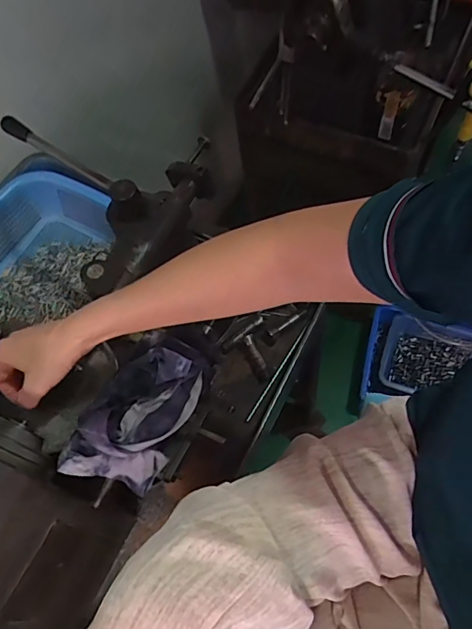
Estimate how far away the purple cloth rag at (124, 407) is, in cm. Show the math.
Edges: (178, 340), (103, 478)
Real size ≈ 15.4 cm
Size in the image = √((178 − 103)² + (478 − 340)²) = 157 px
Focal length ≈ 470 px
Distance from the camera = focal length × real size / size in the image = 470 × 15.4 / 157 = 46.1 cm
